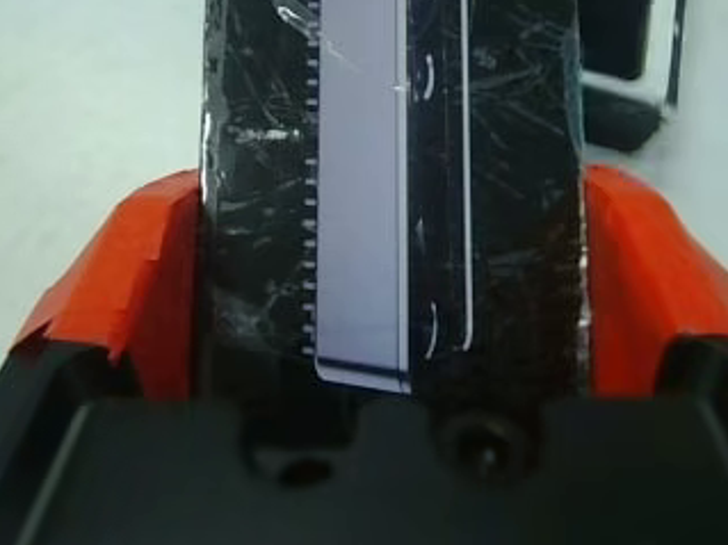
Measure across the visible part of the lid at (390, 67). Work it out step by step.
Physical size ≈ 6.2 cm
Edge pixels: (206, 64), (578, 72)
Size in the image = √((578 − 206)² + (72 − 64)²) = 372 px
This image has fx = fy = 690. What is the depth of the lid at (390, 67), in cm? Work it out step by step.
Depth = focal length × physical size / size in the image = 690 × 6.2 / 372 = 11.5 cm
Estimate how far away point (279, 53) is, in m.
0.115
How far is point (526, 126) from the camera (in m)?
0.112
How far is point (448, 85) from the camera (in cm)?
11.3
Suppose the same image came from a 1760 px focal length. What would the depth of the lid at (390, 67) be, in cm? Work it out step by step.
Depth = focal length × physical size / size in the image = 1760 × 6.2 / 372 = 29.3 cm
